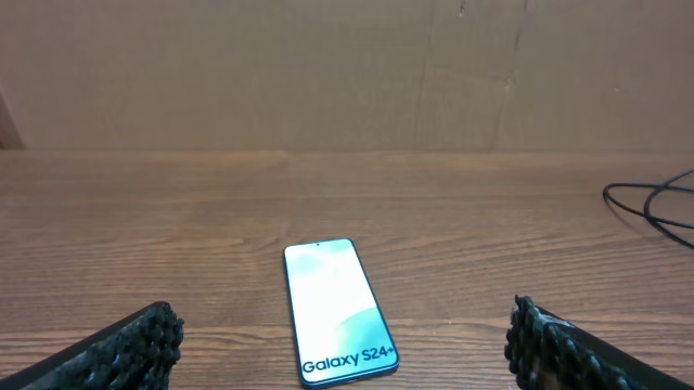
What distance lies between the phone at (345, 346) and the tips of the gripper?
(a) 19.5 centimeters
(b) 40.4 centimeters
(c) 9.4 centimeters
a

